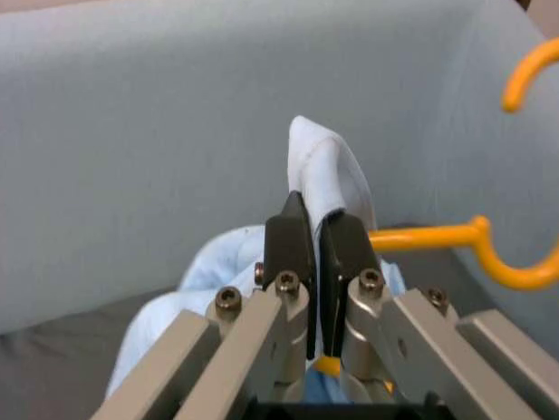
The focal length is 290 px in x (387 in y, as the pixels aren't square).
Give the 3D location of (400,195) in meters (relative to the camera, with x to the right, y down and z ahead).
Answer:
(0.265, -0.023, 0.643)

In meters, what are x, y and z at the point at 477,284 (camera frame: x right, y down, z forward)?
(0.371, 0.104, 0.547)

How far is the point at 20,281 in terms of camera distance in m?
0.527

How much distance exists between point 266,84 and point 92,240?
0.375 meters

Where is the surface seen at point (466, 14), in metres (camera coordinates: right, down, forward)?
(0.319, -0.250, 0.502)

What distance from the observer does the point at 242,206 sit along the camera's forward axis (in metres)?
0.572

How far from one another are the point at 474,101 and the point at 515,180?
0.122 metres

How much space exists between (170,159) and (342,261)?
455mm

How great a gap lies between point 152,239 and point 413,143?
53.1 centimetres

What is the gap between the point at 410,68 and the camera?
1.717 ft

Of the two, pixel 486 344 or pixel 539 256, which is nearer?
pixel 486 344

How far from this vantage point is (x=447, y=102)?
0.552 meters

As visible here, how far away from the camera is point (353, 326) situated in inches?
3.80

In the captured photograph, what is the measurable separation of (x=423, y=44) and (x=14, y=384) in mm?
815

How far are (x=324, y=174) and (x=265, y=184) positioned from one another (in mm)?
438

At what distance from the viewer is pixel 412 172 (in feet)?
2.044

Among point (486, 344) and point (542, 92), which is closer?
point (486, 344)

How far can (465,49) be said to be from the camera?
1.681 ft

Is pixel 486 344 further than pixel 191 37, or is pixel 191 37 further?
pixel 191 37

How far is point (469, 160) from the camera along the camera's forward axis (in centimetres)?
54.0

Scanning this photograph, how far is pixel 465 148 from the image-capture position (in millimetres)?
543
